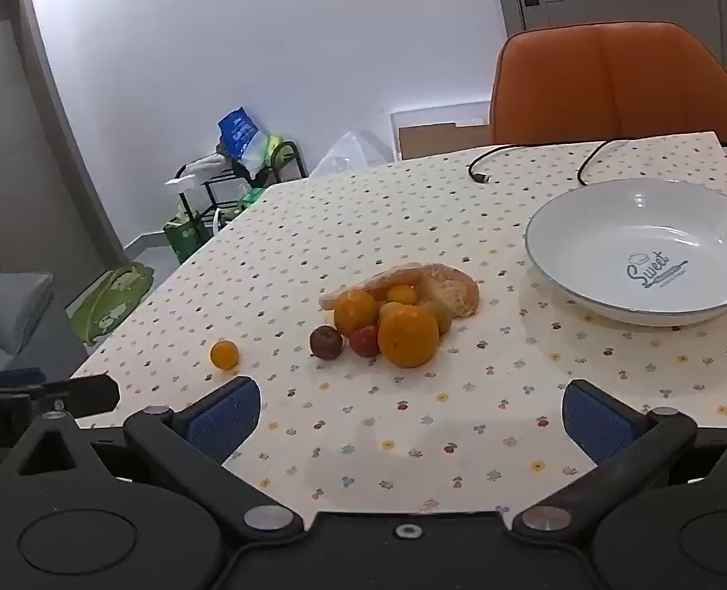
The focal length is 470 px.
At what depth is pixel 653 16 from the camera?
1.235 m

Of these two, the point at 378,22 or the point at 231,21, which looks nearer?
the point at 378,22

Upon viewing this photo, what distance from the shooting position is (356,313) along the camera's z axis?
0.354m

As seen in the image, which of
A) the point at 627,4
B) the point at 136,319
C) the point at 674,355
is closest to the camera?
the point at 674,355

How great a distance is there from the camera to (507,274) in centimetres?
38.1

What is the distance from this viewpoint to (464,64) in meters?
1.624

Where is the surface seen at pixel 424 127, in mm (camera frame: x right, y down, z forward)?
(233, -655, 1761)

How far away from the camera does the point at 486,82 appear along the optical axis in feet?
5.383

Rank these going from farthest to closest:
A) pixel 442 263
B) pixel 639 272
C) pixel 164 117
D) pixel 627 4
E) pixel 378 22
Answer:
pixel 164 117
pixel 378 22
pixel 627 4
pixel 442 263
pixel 639 272

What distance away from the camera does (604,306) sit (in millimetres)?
265

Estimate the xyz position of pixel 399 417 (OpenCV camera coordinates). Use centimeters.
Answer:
(2.2, 7.7, 29.0)

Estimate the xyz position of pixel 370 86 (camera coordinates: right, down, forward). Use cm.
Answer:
(1.5, -84.8, 179.9)

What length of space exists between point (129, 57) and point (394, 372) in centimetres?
250.6

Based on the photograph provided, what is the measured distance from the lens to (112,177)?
2581 mm

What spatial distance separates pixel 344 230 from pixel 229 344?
0.708 ft

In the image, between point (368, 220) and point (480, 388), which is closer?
point (480, 388)

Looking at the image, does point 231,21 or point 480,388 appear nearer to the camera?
point 480,388

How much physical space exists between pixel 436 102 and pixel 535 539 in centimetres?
189.5

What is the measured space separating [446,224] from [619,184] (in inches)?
7.18

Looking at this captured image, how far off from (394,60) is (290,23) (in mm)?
480

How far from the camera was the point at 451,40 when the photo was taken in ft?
5.186

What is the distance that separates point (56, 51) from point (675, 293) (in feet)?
9.984

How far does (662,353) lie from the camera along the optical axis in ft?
0.862
